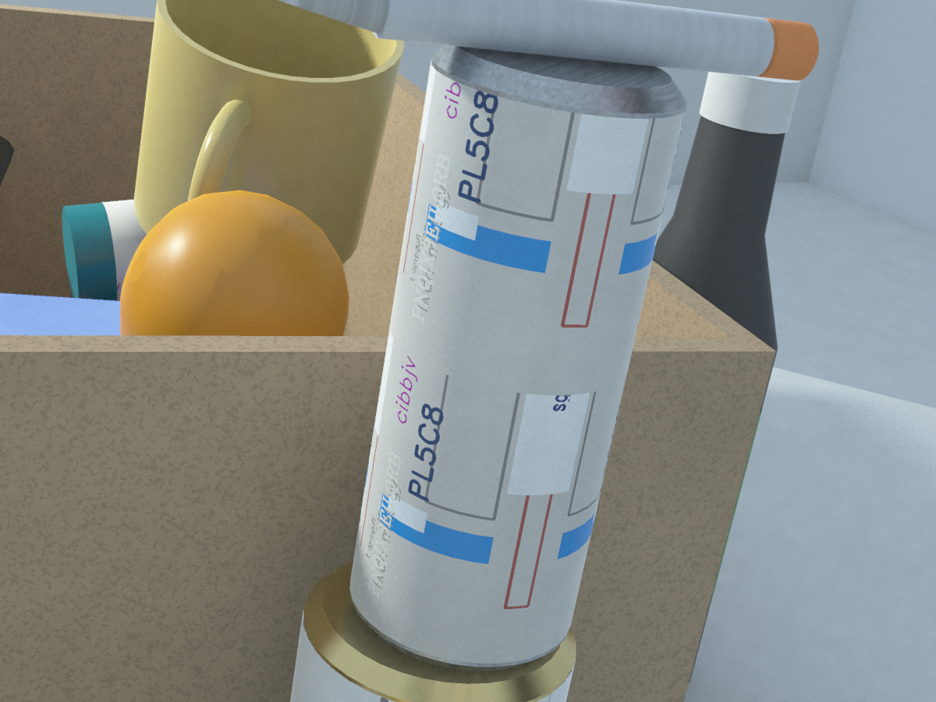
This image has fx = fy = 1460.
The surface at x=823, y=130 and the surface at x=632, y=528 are 401.0cm apart.
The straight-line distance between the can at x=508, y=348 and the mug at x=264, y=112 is 24.5cm.
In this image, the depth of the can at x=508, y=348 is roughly 29.3cm.
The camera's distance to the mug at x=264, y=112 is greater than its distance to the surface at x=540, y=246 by 22.4cm.
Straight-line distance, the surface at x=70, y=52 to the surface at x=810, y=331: 252.4cm.
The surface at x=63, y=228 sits 59.5cm from the camera.
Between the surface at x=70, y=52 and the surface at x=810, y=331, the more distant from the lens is the surface at x=810, y=331.
